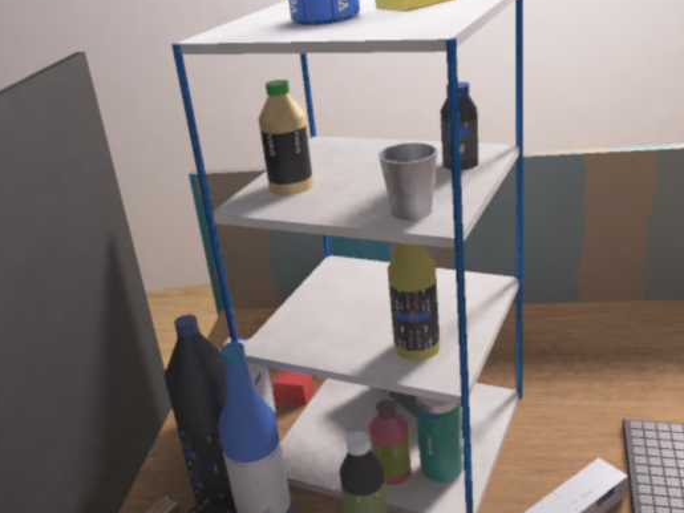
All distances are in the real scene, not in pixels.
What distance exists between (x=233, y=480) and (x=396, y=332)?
292 mm

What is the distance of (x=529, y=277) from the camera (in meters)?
1.483

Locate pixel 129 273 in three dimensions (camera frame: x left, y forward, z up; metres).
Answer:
(0.448, 1.564, -0.035)

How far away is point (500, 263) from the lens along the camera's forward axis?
147.7cm

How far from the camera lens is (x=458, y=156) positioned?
767 millimetres

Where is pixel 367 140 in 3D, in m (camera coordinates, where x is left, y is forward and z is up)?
(-0.039, 1.142, 0.179)

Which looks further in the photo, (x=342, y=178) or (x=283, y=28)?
(x=342, y=178)

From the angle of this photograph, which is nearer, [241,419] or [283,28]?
[283,28]

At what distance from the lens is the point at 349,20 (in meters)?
0.863

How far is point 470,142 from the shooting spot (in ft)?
3.201

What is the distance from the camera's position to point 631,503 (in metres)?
1.028

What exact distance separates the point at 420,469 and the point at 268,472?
0.252 m

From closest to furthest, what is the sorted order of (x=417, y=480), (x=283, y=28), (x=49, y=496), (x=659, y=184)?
(x=283, y=28) → (x=417, y=480) → (x=49, y=496) → (x=659, y=184)

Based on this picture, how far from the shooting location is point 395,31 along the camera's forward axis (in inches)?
30.63

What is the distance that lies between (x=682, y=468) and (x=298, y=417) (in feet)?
1.936

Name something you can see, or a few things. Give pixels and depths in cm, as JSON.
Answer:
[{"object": "bottle", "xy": [364, 496], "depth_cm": 96.0}]

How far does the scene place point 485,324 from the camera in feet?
3.436

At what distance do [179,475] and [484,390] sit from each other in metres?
0.515
